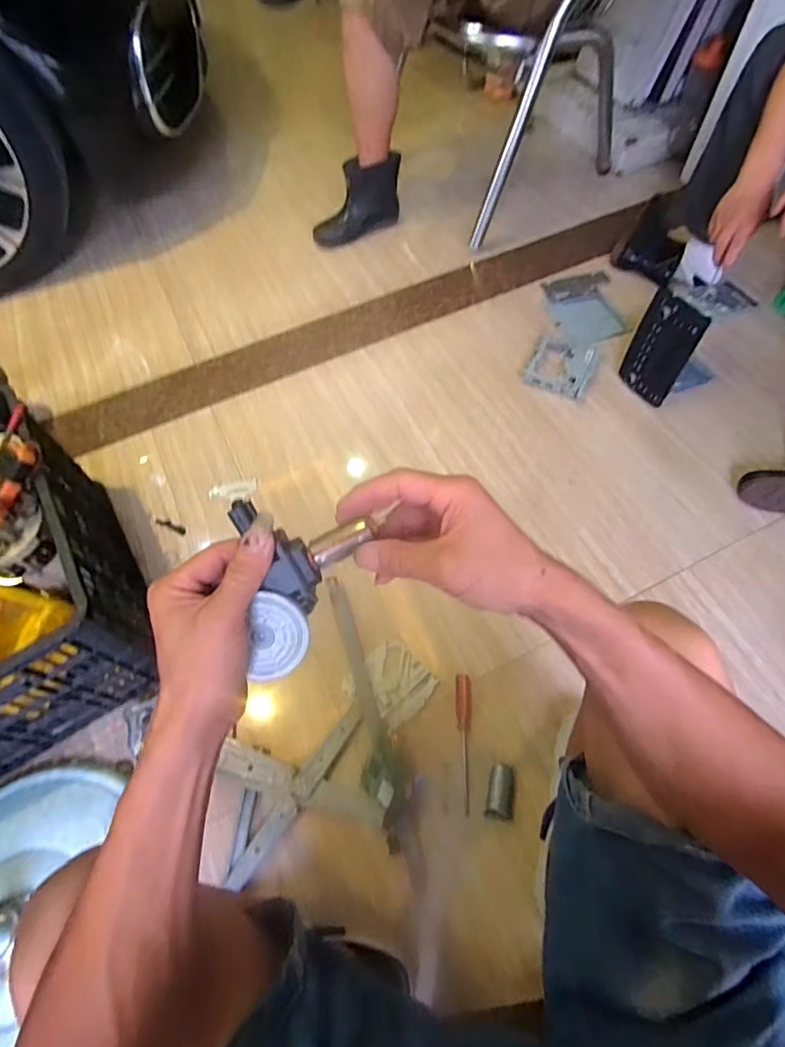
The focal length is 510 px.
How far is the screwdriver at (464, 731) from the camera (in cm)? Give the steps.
Opposite edges: (464, 674), (464, 813)
Actual size across the line of sight ≈ 21.4 cm
Size in the image = 813 − 674 = 139 px
Depth = focal length × actual size ÷ size in the image = 510 × 21.4 ÷ 139 = 78.5 cm
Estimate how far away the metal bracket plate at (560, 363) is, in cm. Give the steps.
Opposite edges: (530, 356), (593, 377)
Actual size across the line of sight ≈ 15.0 cm
Size in the image = √((593 − 530)² + (377 − 356)²) = 66 px
Depth = focal length × actual size ÷ size in the image = 510 × 15.0 ÷ 66 = 115.9 cm
